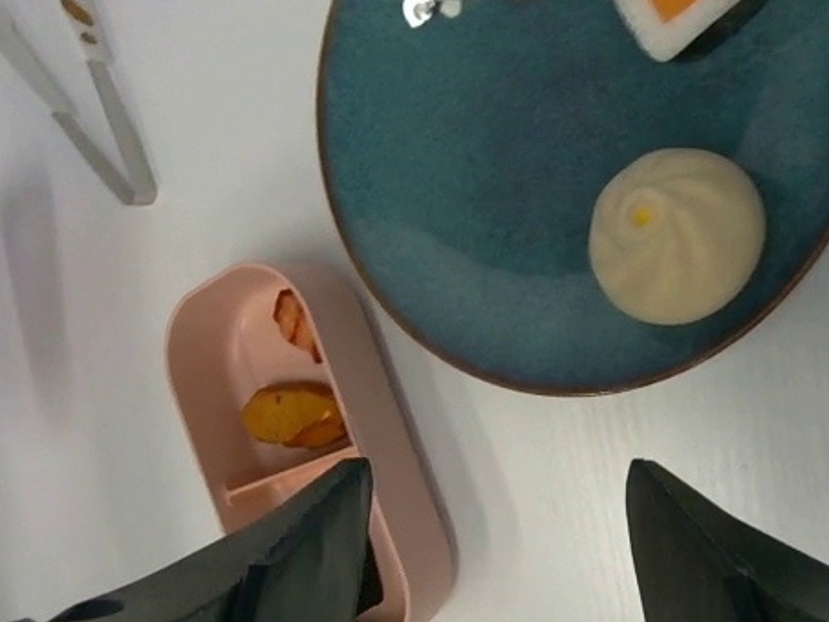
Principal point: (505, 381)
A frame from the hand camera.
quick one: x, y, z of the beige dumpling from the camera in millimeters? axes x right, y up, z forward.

(54, 44, 220)

